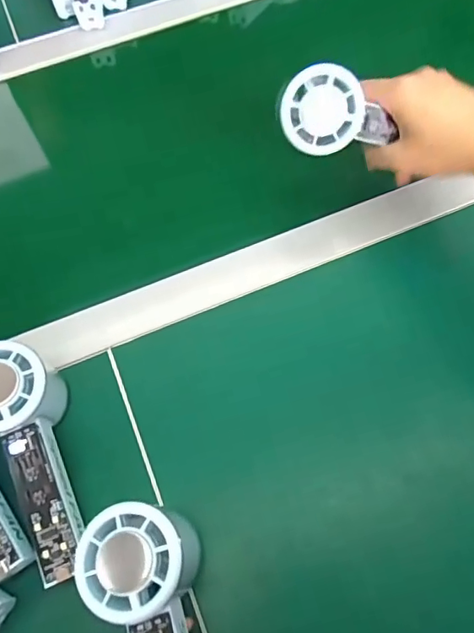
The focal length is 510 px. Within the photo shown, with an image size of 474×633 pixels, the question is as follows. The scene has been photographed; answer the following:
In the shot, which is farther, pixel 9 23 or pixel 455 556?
pixel 455 556

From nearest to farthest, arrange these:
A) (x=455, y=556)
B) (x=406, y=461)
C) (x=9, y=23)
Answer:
(x=9, y=23), (x=455, y=556), (x=406, y=461)

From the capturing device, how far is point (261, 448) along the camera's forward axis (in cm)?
77.3

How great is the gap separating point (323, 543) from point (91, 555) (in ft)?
1.774

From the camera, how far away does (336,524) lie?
2.402 feet

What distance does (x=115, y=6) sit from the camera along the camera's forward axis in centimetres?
57.0

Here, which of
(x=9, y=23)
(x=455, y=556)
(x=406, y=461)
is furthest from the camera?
(x=406, y=461)

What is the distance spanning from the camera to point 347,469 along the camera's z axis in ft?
2.450

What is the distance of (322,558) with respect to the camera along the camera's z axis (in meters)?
0.721

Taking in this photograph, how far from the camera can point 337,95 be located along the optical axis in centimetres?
35.6

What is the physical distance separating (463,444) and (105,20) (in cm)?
67.4

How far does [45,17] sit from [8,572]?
58.1 centimetres

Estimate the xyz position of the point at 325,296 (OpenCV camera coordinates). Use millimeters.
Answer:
(133, -29, 758)

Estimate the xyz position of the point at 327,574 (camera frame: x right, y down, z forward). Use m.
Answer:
(0.128, 0.364, 0.713)

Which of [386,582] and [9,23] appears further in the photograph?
[386,582]

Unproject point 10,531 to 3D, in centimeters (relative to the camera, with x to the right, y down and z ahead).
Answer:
(-13.9, 13.2, 31.1)

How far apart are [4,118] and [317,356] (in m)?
0.520

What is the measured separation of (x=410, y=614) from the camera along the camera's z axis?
2.165ft

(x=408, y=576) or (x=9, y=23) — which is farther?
(x=408, y=576)

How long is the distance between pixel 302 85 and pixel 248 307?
0.452 meters

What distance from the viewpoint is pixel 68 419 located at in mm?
368

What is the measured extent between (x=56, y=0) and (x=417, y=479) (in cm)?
73.8

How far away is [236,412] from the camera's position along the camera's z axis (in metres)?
0.782
